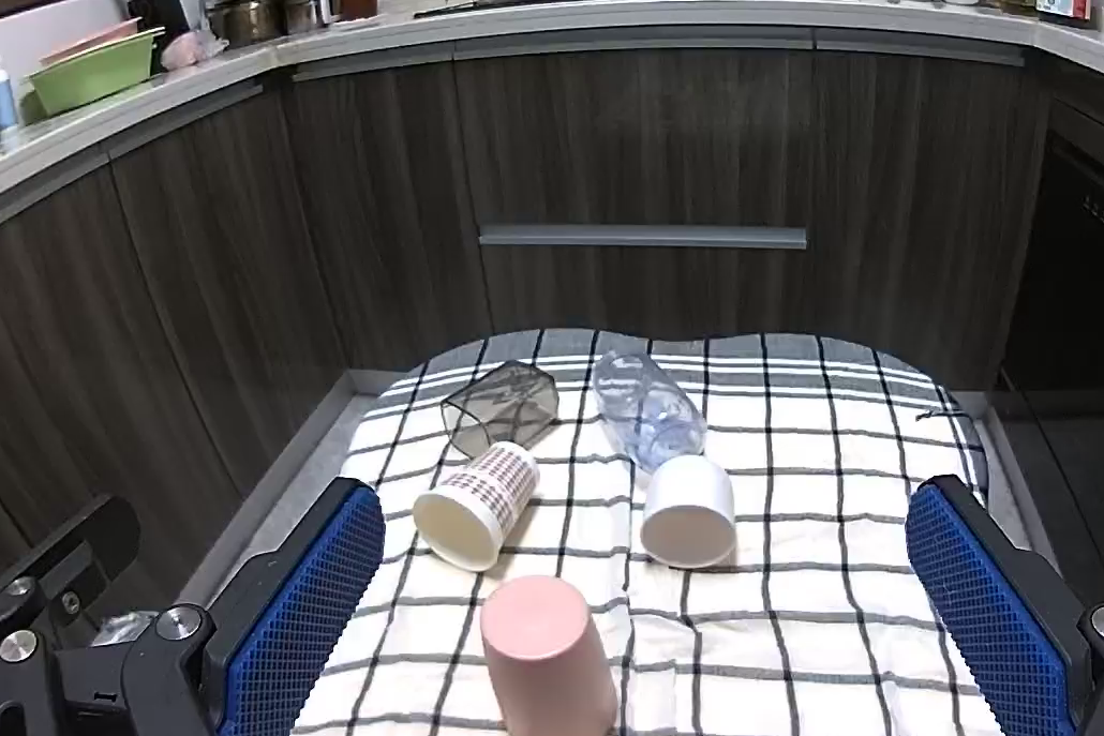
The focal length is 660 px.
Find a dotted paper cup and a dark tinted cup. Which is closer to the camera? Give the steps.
Dotted paper cup: at (476, 505), depth ~ 44.0 cm
Dark tinted cup: at (500, 408), depth ~ 57.2 cm
Comparison: 44.0 < 57.2
Closer: dotted paper cup
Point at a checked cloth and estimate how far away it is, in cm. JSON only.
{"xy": [794, 718], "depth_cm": 34.1}
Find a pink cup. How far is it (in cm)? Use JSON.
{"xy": [547, 665], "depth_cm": 28.9}
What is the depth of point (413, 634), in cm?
40.3
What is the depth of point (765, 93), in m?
1.007
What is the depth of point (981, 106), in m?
0.954
